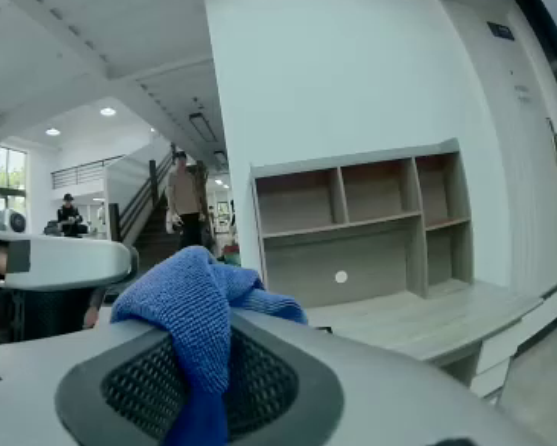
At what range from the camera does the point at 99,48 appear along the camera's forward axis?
131.1 cm

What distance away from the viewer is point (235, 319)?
95mm

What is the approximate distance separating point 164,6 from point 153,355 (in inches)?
87.78

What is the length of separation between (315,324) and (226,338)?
823mm

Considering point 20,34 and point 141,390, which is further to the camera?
point 20,34

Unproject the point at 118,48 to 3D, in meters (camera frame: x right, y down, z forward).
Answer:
(-1.422, -1.652, 1.410)

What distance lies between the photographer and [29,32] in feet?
2.409

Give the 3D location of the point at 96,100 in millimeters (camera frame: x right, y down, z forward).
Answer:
(-1908, -1319, 1726)

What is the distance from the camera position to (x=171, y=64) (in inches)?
69.52

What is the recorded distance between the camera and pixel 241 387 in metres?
0.090

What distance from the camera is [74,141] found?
3.302m

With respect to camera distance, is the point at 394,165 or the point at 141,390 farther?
the point at 394,165

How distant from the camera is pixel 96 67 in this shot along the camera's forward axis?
141.9 cm

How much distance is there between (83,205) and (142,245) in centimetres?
153.3

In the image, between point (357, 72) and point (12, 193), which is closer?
point (357, 72)

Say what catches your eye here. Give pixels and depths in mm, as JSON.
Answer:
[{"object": "cloth", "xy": [189, 323], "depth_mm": 82}]

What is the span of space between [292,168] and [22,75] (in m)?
2.908

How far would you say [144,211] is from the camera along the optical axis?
4287 mm
